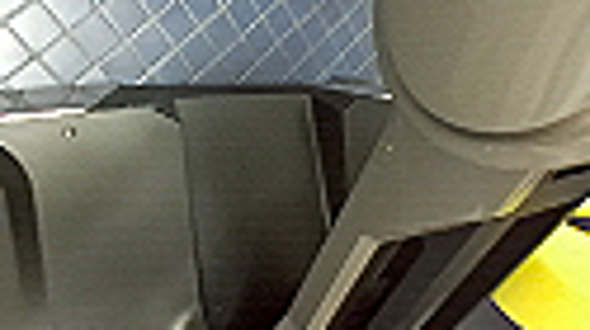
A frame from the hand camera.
- Figure out whether the spot at (49,139) or the spot at (205,49) is nearer the camera.
- The spot at (49,139).
- Distance of the blue tiling near (177,25) from the lens?
- 25.2 inches.
- which is nearer, the spot at (469,219) or the spot at (276,49)
- The spot at (469,219).
- Depth reading at the spot at (101,148)?
- 13.1 inches.
- Who's closer to the camera, the spot at (158,242) or the spot at (276,101)?
- The spot at (158,242).
- Length of the straight line joining the blue tiling near (177,25) and the spot at (101,148)?
- 14.4 inches.
